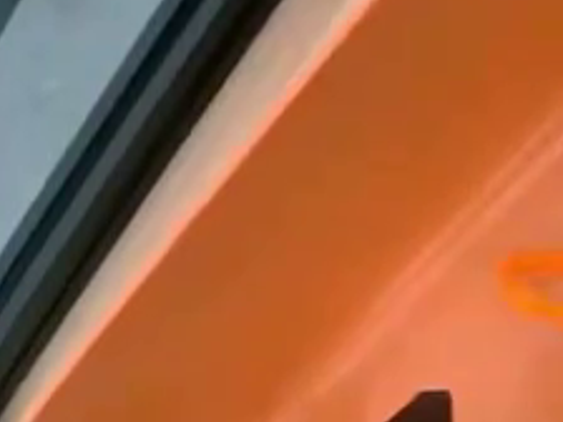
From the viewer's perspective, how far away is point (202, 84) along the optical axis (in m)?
0.266

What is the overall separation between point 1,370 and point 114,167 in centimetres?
8.5

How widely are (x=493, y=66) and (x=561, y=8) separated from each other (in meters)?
0.019

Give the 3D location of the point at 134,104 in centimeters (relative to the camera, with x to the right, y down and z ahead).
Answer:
(-4.2, -3.1, 26.5)

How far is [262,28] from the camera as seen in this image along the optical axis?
0.263 metres

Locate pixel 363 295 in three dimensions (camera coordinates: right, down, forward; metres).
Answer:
(0.023, 0.023, 0.222)

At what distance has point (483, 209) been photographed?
0.212 metres

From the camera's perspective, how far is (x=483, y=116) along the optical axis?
19.3 cm

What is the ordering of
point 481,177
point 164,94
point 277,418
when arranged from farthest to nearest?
point 164,94, point 277,418, point 481,177

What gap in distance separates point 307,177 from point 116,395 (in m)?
0.067

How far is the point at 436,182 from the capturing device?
8.01 inches

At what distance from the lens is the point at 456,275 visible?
216 millimetres

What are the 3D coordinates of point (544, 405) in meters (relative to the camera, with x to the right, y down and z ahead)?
(0.067, 0.050, 0.199)

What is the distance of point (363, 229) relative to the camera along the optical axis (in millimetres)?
202

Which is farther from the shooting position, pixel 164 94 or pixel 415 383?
pixel 164 94

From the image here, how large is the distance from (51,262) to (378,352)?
0.114m

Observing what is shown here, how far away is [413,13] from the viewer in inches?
6.21

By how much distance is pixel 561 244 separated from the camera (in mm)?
201

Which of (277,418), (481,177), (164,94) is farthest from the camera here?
(164,94)

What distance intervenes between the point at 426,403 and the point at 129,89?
7.47 inches

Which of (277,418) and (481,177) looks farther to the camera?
(277,418)
